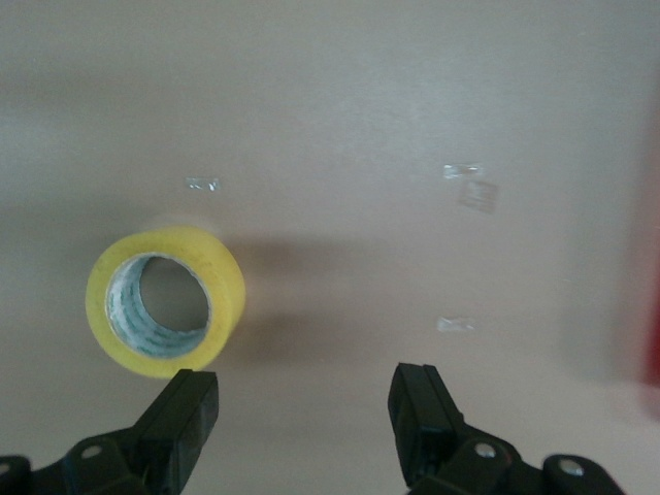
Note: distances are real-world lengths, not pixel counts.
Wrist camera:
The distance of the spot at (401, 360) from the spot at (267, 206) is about 17.7 cm.
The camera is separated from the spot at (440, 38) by 30.6 cm.
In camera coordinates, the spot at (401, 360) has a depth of 35.1 cm.
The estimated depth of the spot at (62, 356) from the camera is 34.9 cm.
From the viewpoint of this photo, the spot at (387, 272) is 33.8 cm away.
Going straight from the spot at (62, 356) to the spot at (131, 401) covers 7.2 cm.
